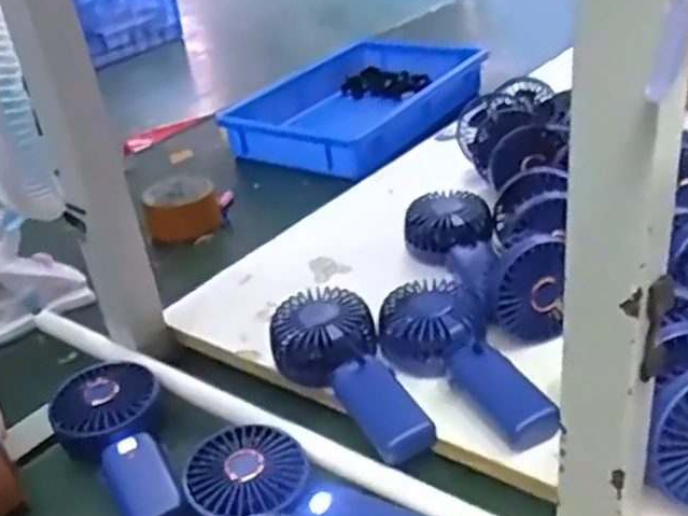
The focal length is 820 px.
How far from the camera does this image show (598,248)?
38.1cm

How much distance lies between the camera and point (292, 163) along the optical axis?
106.5cm

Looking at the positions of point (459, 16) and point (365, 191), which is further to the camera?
point (459, 16)

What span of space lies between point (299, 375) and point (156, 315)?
0.158m

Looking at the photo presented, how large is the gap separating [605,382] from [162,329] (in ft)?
1.401

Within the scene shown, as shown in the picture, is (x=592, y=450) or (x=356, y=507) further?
(x=356, y=507)

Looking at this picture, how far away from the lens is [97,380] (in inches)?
26.10

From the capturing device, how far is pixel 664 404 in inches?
18.77

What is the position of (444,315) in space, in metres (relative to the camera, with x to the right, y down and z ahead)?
(0.079, 0.045, 0.640)

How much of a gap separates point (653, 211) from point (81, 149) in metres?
0.441

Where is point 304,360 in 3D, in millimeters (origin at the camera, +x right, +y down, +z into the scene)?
(-31, 80, 635)

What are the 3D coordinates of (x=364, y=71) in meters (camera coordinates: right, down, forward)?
(0.032, -0.294, 1.299)

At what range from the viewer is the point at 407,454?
0.568 metres

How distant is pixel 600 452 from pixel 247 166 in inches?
29.52

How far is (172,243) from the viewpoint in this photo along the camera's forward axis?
972 mm

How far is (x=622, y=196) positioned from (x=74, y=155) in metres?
0.434

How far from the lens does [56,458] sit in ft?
2.147

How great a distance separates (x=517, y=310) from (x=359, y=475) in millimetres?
184

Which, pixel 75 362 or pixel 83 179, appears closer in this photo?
pixel 83 179

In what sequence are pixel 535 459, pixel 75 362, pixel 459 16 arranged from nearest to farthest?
pixel 535 459 → pixel 75 362 → pixel 459 16

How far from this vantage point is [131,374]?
0.674m

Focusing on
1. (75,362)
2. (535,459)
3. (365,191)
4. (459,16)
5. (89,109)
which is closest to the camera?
(535,459)

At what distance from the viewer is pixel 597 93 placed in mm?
337
